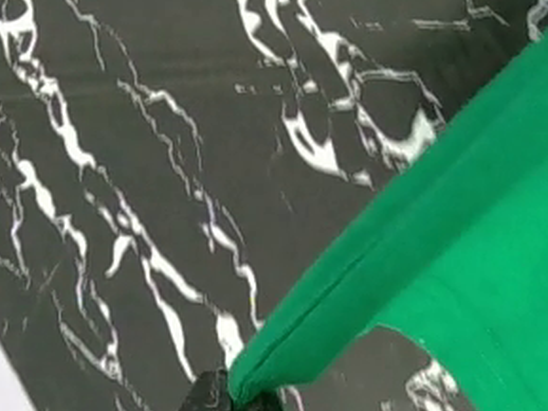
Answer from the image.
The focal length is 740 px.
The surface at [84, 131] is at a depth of 32.0 cm.
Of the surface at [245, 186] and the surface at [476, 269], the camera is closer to the surface at [476, 269].
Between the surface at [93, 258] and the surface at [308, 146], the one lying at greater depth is the surface at [93, 258].
